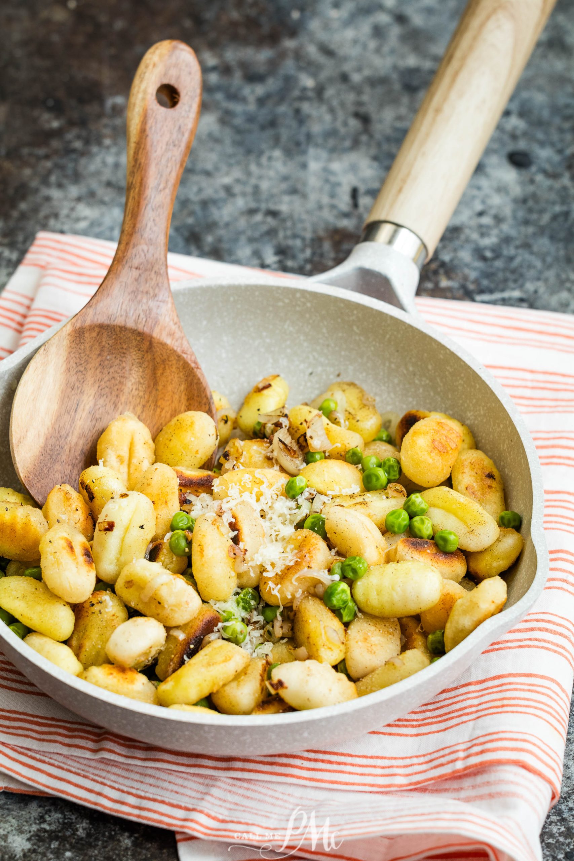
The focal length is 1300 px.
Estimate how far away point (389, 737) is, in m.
0.488
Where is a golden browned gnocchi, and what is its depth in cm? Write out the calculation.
Pixel: (122, 533)
Edges: (101, 579), (140, 493)
Size in the image = sqrt((140 - 101)^2 + (579 - 493)^2) = 94 px
True size ≈ 3.5 cm
Depth = focal length * true size / size in the image = 1300 * 3.5 / 94 = 48.4 cm
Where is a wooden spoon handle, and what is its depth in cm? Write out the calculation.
Pixel: (155, 156)
Edges: (139, 295), (173, 40)
Size in the image = sqrt((173 - 139)^2 + (295 - 40)^2) = 257 px
True size ≈ 10.7 cm
Depth = focal length * true size / size in the image = 1300 * 10.7 / 257 = 54.1 cm
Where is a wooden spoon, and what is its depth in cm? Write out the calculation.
Pixel: (124, 302)
Edges: (41, 502), (189, 47)
Size in the image = sqrt((189 - 41)^2 + (502 - 47)^2) = 478 px
True size ≈ 19.7 cm
Depth = focal length * true size / size in the image = 1300 * 19.7 / 478 = 53.6 cm
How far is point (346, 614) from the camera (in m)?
0.471
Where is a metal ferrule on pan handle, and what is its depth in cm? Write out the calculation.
Pixel: (397, 240)
Edges: (367, 225), (428, 256)
Size in the image = sqrt((428 - 367)^2 + (256 - 225)^2) = 68 px
True size ≈ 3.1 cm
Depth = focal length * true size / size in the image = 1300 * 3.1 / 68 = 59.3 cm
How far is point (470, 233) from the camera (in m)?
0.740
